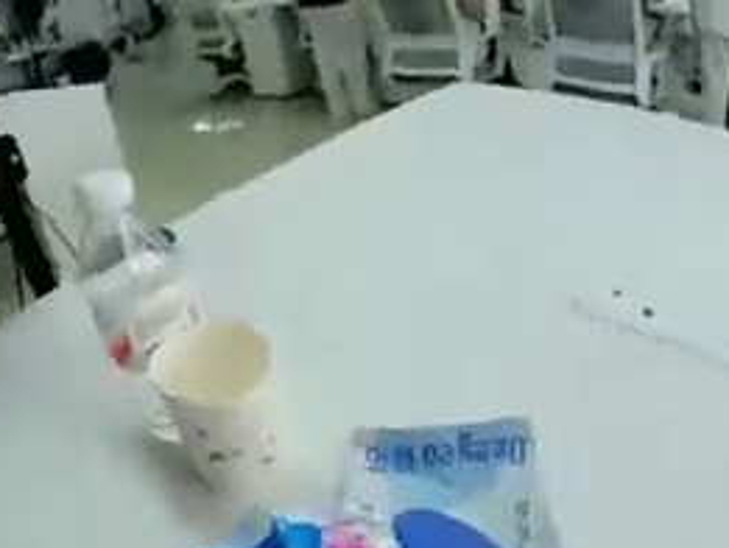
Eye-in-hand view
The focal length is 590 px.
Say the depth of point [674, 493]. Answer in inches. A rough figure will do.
11 inches
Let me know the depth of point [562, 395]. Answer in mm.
367 millimetres
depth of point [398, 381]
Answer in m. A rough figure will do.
0.39 metres
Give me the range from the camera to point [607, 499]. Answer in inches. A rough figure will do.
12 inches
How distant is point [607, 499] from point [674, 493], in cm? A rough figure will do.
4 centimetres
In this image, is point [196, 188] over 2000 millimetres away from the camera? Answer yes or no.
yes
